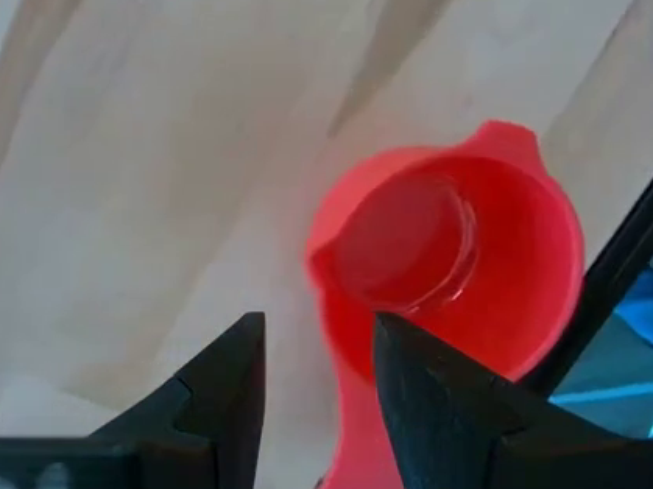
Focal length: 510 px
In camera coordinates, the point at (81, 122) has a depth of 16 centimeters.
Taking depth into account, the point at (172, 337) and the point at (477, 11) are 16 centimeters apart.
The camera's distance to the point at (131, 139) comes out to 16 centimeters.
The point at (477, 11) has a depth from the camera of 18 centimeters.
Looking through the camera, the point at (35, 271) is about 17 centimeters away.
